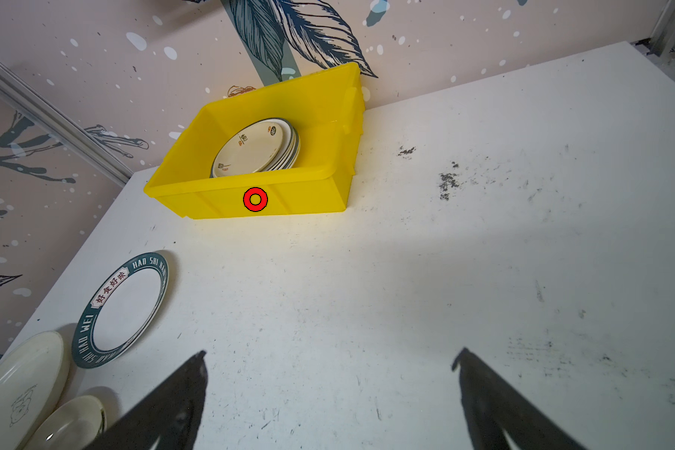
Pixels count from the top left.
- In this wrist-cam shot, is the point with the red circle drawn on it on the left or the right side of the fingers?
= left
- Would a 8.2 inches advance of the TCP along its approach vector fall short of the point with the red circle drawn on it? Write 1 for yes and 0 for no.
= 1
